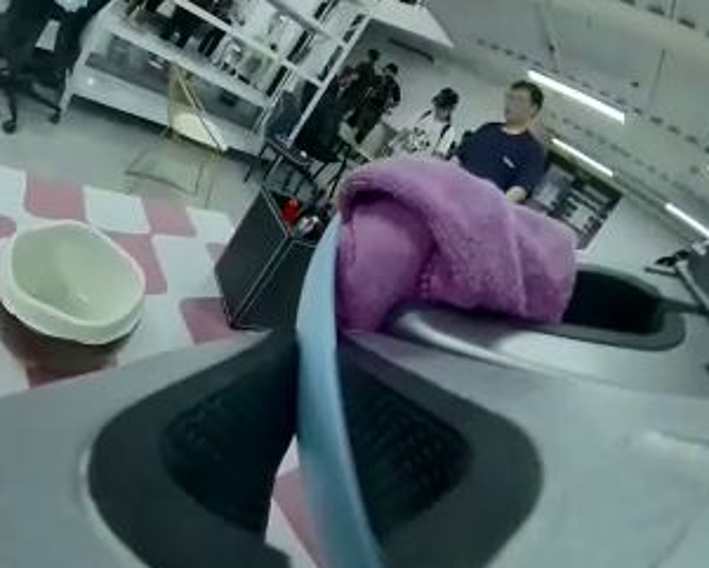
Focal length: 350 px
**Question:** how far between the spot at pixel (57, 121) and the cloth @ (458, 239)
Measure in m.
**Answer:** 2.36 meters

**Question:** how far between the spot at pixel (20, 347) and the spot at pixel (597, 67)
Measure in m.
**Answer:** 4.41 meters

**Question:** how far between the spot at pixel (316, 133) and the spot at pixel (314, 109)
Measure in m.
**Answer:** 0.24 meters

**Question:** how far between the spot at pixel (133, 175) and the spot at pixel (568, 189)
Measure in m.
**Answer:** 5.37 meters

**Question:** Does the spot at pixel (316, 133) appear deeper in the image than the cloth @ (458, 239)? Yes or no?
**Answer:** yes

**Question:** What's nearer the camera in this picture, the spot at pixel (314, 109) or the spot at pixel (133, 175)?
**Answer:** the spot at pixel (133, 175)

